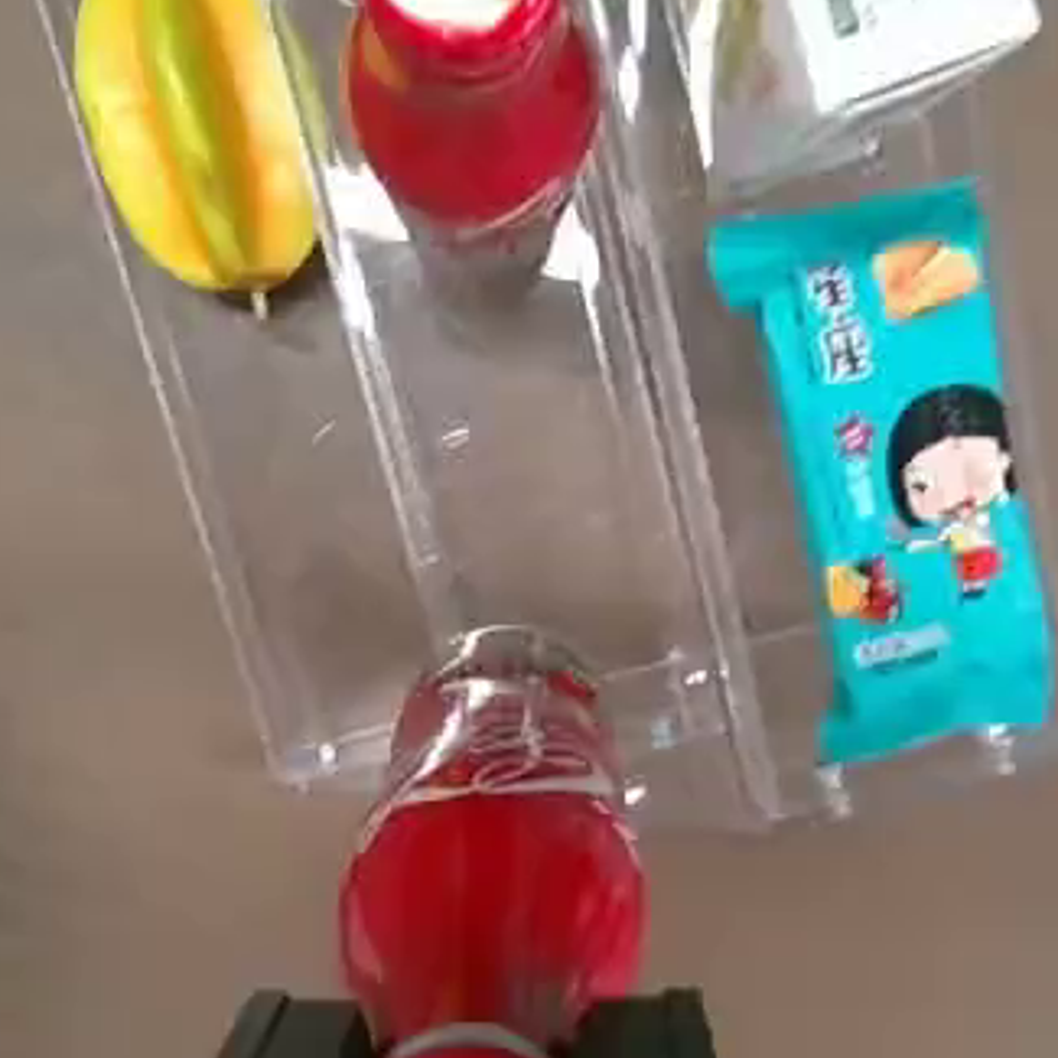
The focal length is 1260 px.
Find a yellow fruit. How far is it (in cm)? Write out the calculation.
Location: (180, 76)
Endpoints: (91, 148), (289, 82)
Apparent span = √((289 − 91)² + (148 − 82)²) = 209 px
Real span ≈ 6.3 cm
Distance from the camera = focal length × real span / apparent span = 1260 × 6.3 / 209 = 38.0 cm
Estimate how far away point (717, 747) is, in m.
0.471
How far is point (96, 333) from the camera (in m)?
0.432
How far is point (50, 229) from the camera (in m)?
0.425
